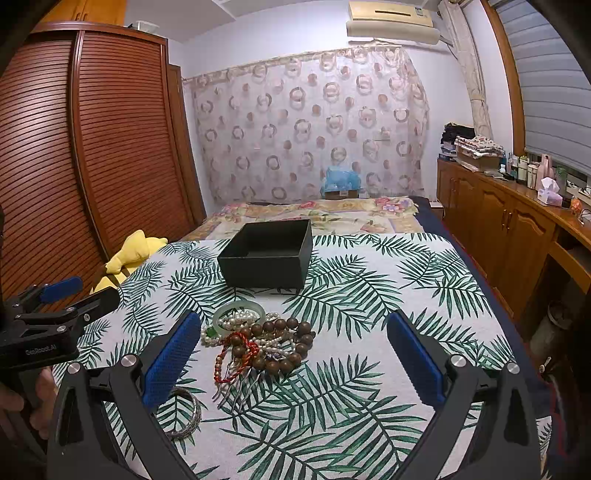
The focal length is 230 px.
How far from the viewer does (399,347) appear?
0.302 feet

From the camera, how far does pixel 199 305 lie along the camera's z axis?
0.328 meters

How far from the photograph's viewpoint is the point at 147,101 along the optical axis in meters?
0.907

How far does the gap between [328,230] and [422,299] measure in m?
0.919

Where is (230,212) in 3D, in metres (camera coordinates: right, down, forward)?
(-0.443, -0.259, 1.528)

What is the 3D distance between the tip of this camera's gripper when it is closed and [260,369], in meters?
0.120

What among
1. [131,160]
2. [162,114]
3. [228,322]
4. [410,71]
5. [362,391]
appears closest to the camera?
[362,391]

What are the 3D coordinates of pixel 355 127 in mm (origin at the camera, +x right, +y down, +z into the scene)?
(562, -1125, 1835)

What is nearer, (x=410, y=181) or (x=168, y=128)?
(x=168, y=128)

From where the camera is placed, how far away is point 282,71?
165.5cm

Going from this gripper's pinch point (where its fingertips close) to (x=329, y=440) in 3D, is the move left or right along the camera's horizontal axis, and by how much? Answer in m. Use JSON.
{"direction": "right", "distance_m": 0.029}

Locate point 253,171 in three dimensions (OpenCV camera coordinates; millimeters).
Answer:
(-410, -790, 2193)

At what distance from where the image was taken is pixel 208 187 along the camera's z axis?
93.04 inches

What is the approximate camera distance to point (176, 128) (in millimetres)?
1212

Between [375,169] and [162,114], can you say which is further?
[375,169]

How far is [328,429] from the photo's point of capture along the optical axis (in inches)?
5.97

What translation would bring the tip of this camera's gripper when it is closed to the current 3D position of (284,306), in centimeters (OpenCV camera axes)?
(-1.5, 4.2, 17.7)

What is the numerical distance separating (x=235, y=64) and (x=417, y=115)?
1833 mm

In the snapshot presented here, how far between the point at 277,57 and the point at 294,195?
1.446m

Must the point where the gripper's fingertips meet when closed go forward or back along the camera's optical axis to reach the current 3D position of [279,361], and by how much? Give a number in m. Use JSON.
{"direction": "forward", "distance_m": 0.085}

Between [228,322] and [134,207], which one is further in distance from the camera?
[134,207]

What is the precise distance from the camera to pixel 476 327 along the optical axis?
20.1 centimetres

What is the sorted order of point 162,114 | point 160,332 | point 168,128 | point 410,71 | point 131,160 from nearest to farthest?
point 160,332 < point 131,160 < point 162,114 < point 168,128 < point 410,71

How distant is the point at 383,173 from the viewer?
6.430 feet

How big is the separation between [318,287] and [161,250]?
443 millimetres

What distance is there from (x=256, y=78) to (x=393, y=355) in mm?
2361

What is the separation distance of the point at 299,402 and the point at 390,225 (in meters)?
1.108
